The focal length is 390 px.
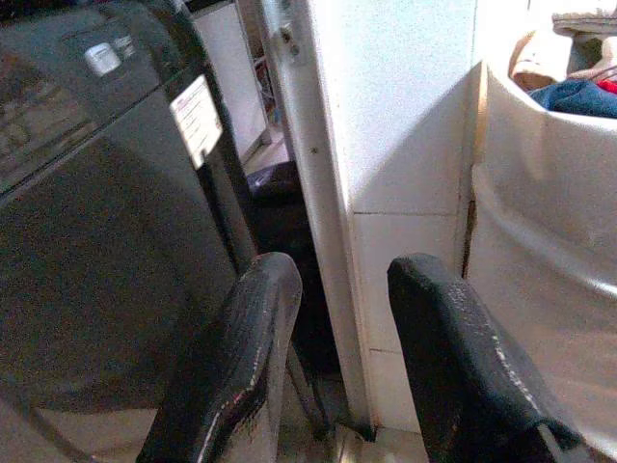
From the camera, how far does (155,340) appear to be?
0.802ft

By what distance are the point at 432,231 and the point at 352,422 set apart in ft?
1.813

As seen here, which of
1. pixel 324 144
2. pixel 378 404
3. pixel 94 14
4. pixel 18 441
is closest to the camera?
pixel 18 441

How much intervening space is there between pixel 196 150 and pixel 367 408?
0.713 metres

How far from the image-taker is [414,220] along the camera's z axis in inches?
18.37

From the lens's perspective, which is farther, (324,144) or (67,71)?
(324,144)

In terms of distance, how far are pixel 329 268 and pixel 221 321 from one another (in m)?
0.477

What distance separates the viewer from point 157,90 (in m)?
0.238

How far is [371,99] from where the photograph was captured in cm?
38.1

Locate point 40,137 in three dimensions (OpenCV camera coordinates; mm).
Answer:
(-117, -41, 164)

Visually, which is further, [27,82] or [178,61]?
[178,61]

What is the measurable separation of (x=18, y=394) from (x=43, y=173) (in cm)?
9.2

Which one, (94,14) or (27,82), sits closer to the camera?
(27,82)

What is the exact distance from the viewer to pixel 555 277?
0.276m

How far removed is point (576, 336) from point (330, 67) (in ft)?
0.993

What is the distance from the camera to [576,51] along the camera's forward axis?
0.383 meters

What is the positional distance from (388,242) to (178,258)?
11.88 inches

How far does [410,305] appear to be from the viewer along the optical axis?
8.8 cm

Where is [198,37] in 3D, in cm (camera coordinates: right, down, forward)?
(-8.9, -14.9, 29.4)

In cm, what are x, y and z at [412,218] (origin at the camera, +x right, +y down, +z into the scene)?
(11.6, -1.8, 46.5)

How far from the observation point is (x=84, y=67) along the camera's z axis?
18.7 centimetres

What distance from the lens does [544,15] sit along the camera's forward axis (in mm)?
371

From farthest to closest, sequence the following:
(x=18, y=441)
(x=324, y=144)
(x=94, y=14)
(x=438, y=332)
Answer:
1. (x=324, y=144)
2. (x=94, y=14)
3. (x=18, y=441)
4. (x=438, y=332)
